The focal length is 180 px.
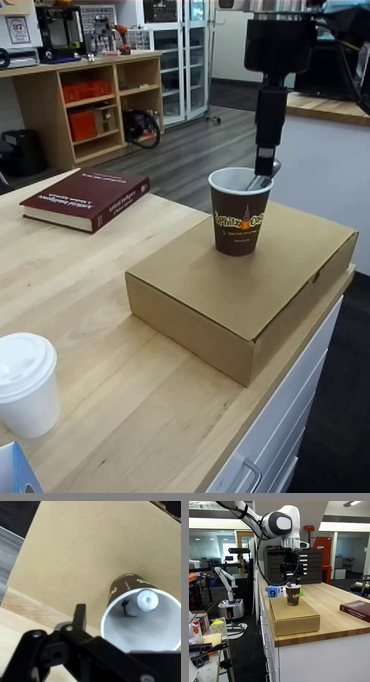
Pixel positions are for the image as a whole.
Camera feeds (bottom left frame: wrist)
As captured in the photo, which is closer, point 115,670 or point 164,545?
point 115,670

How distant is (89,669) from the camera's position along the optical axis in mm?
99

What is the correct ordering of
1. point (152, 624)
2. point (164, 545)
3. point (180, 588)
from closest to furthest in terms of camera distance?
point (152, 624) → point (164, 545) → point (180, 588)

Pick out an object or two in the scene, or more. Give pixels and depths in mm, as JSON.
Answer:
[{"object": "marker", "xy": [144, 602], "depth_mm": 146}]

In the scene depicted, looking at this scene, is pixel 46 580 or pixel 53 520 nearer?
pixel 53 520

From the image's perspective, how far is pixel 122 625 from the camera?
248 mm

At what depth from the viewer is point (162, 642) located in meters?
0.208

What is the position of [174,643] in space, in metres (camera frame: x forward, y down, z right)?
(0.192, 0.056, 0.090)

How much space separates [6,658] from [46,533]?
331mm

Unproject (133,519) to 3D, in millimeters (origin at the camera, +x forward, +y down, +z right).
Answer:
(248, -99, 58)

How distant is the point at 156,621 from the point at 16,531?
3.812 ft

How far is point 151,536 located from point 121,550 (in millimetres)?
46

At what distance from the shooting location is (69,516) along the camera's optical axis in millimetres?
251

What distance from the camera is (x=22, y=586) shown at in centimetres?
28.9

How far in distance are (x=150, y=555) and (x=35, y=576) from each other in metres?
0.173

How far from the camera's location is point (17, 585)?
0.948 ft

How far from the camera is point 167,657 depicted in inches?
3.56

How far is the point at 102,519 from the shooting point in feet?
0.821
